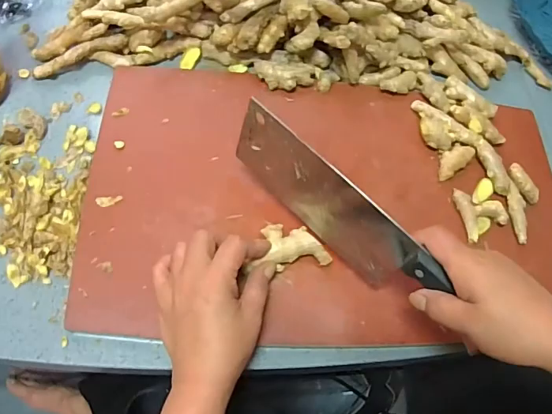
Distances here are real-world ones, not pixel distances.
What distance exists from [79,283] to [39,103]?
0.227 meters

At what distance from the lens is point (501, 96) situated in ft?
2.005

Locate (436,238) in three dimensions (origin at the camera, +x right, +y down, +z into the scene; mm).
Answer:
(116, 23, 338)

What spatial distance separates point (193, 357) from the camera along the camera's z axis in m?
0.361

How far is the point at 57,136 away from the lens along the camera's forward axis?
0.483 metres

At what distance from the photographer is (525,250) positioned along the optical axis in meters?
0.485

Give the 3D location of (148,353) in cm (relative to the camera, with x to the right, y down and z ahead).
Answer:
(-11.2, 13.0, 40.3)

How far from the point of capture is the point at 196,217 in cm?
45.3

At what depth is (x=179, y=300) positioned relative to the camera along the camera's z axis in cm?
37.7

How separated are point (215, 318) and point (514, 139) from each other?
0.426m

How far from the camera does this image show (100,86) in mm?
523

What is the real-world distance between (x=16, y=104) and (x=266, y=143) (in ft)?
1.022

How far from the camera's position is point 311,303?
428 mm

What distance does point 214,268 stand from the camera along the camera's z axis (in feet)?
1.223

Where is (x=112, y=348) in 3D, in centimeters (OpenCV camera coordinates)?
(-14.4, 12.6, 40.0)
